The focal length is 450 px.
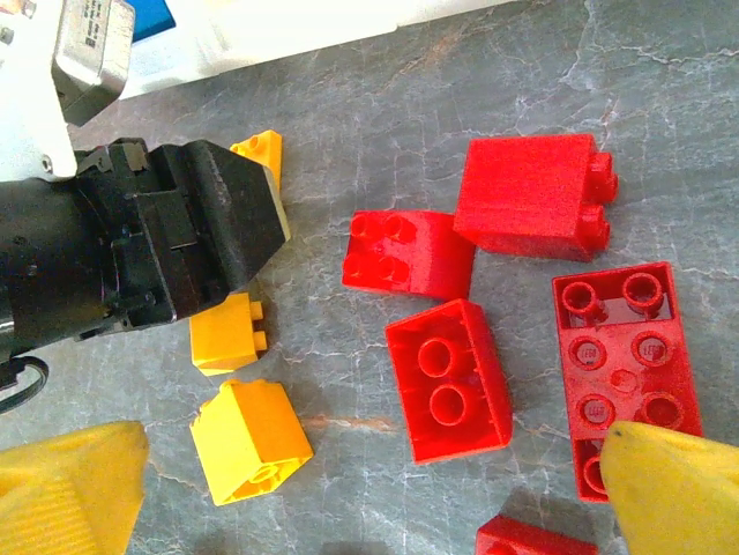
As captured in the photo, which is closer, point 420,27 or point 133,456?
point 133,456

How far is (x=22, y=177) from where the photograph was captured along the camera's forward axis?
0.491 ft

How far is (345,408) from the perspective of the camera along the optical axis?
0.639 ft

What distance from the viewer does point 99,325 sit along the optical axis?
6.23 inches

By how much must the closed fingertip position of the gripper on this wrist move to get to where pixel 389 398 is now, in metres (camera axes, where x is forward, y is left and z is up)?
(0.090, -0.006, -0.015)

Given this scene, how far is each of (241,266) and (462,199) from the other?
0.281ft

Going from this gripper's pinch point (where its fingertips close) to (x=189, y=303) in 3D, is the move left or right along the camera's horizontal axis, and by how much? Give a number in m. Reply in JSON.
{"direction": "left", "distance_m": 0.064}

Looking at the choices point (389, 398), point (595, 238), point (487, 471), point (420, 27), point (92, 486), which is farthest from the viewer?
point (420, 27)

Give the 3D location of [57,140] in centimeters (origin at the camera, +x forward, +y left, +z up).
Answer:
(14.8, 10.5, 4.4)

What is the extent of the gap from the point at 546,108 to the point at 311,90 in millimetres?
132

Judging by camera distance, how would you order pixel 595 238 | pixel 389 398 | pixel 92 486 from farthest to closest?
1. pixel 389 398
2. pixel 595 238
3. pixel 92 486

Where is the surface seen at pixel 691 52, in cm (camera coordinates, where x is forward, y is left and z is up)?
(14.7, -10.4, 7.3)

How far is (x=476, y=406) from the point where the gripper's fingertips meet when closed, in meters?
0.06

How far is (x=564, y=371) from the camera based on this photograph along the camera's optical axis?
0.13 m

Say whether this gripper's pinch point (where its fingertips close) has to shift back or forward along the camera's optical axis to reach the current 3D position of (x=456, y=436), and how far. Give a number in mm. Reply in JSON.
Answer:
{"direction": "forward", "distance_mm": 52}

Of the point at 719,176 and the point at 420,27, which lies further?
the point at 420,27

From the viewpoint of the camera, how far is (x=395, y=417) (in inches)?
7.12

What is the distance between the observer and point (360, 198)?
213 millimetres

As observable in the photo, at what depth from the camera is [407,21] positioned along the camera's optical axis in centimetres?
21.6

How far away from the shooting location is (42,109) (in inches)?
5.79

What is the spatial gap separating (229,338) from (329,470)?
77 millimetres

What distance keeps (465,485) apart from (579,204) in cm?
10.4

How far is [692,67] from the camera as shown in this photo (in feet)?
0.48

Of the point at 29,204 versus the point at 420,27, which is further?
the point at 420,27

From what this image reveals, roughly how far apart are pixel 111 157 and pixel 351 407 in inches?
5.14

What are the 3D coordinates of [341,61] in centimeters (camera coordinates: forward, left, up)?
(23.9, 1.8, 11.3)

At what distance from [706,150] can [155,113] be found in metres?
0.35
